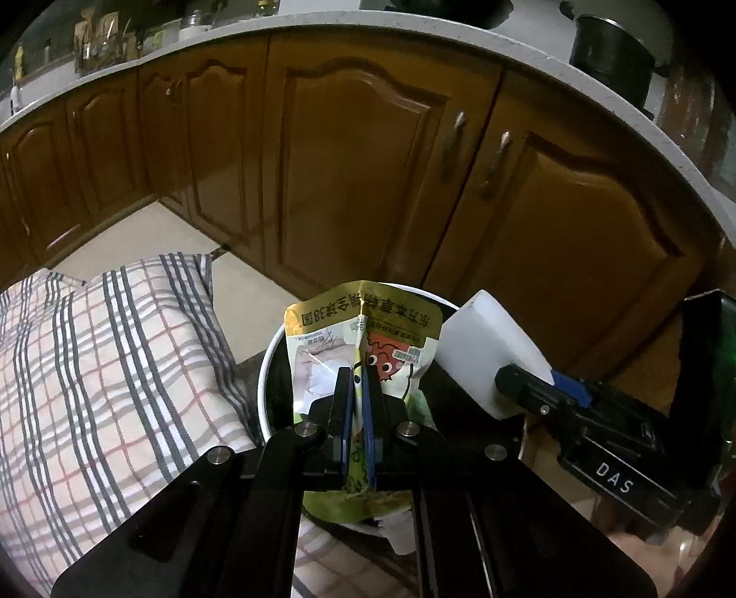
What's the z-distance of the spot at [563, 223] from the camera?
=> It's 33.1 cm away.
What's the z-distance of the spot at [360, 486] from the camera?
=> It's 9.7 cm away.
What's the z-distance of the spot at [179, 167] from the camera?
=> It's 82.6 cm away.
